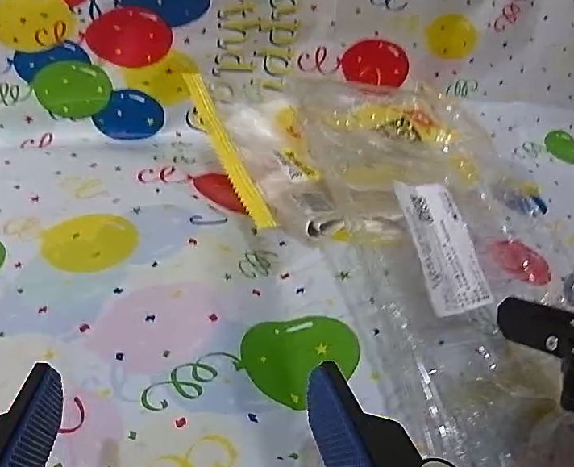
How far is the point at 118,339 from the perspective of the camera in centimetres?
18.7

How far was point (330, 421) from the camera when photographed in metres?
0.103

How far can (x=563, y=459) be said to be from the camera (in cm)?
17.8

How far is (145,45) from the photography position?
28.4 centimetres

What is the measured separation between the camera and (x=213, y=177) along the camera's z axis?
0.904 ft

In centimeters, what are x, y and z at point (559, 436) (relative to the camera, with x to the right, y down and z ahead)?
(12.7, 8.7, 18.6)

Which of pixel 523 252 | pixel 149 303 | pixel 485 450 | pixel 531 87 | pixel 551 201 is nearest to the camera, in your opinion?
pixel 485 450

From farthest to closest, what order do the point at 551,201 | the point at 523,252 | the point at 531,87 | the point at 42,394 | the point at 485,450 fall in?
the point at 531,87 → the point at 551,201 → the point at 523,252 → the point at 485,450 → the point at 42,394

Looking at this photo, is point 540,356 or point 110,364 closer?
point 110,364

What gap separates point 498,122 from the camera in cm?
37.7

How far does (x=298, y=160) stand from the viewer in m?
0.292

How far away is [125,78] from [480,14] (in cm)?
26.3

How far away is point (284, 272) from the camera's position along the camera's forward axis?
225 millimetres

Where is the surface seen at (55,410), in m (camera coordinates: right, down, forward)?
(-0.052, 0.041, 0.100)

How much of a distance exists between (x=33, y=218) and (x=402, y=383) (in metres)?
0.197

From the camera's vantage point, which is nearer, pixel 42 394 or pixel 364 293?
pixel 42 394

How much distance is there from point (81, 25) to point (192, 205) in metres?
0.134

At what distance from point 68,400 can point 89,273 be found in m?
0.066

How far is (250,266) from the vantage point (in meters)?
0.224

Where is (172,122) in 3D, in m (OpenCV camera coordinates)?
(-0.075, -0.076, 0.324)

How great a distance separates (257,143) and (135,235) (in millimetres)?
111

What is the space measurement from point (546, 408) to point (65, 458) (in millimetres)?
202

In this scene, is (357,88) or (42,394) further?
(357,88)
